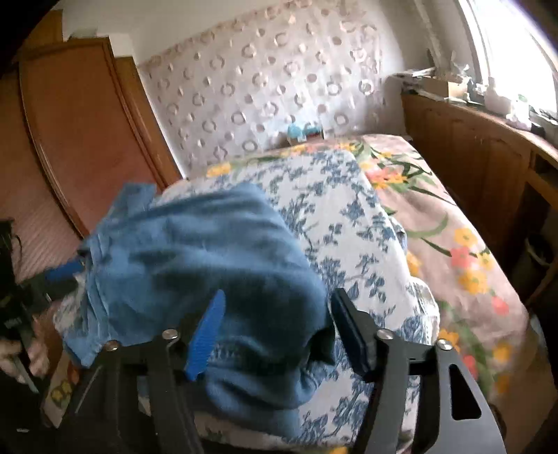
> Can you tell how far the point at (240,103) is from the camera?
approx. 181.0 centimetres
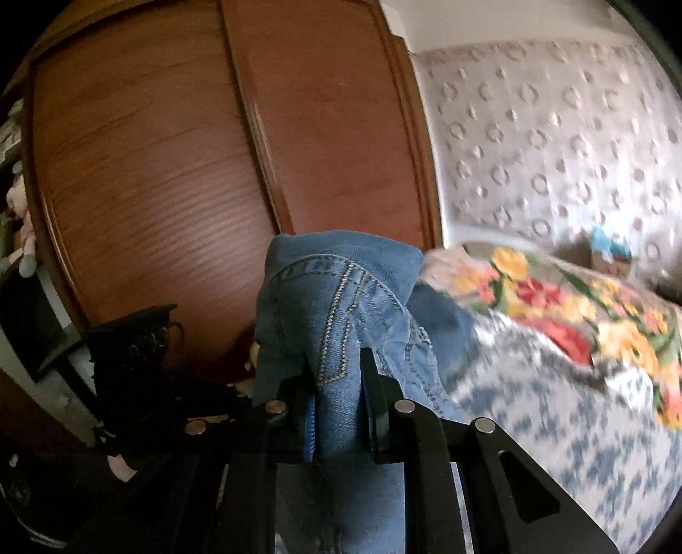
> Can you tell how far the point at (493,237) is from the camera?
approx. 187.6 centimetres
